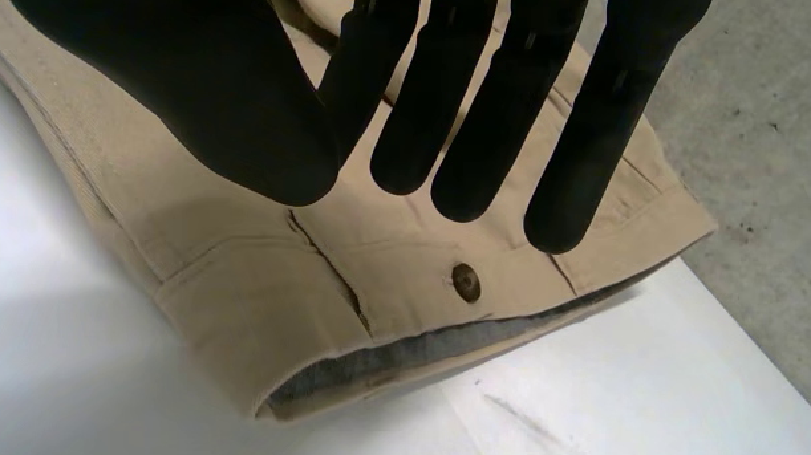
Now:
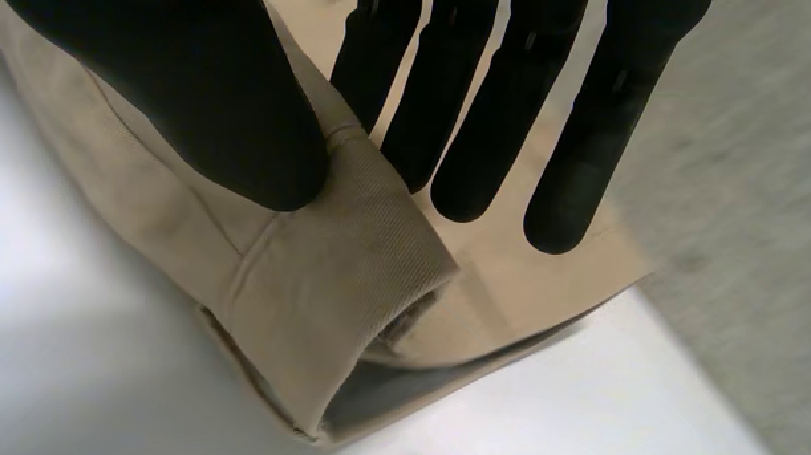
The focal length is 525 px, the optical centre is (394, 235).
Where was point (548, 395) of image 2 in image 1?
[612, 354]
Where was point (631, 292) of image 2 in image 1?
[682, 263]
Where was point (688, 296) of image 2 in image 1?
[739, 268]
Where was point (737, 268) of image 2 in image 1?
[792, 238]
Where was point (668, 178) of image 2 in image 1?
[718, 149]
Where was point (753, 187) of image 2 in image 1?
[809, 155]
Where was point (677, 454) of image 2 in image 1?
[736, 417]
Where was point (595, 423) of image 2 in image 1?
[657, 382]
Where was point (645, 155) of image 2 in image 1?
[694, 127]
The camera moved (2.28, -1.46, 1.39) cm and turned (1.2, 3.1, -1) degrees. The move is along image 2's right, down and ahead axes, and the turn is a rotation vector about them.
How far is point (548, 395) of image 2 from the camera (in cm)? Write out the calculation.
Match in image 1: (612, 354)
Lens distortion: small
Corrected for the turn = (612, 354) rotated by (-1.2, -3.1, 1) degrees = (578, 367)
Shift in x = 578 - 548 = 30 px
Pixels from centre = 578 - 394 = 184 px
Depth = (focal length · move right - pixels from centre · move ahead) / shift = (525 · 2.28 - 184 · 1.39) / 30 = (1197 - 255.76) / 30 = 941.24 / 30 = 31.4 cm
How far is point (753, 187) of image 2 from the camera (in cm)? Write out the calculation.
Match in image 1: (809, 155)
Lens distortion: small
Corrected for the turn = (809, 155) rotated by (-1.2, -3.1, 1) degrees = (765, 176)
Shift in x = 765 - 753 = 12 px
Pixels from centre = 765 - 394 = 371 px
Depth = (focal length · move right - pixels from centre · move ahead) / shift = (525 · 2.28 - 371 · 1.39) / 12 = (1197 - 515.69) / 12 = 681.31 / 12 = 56.8 cm
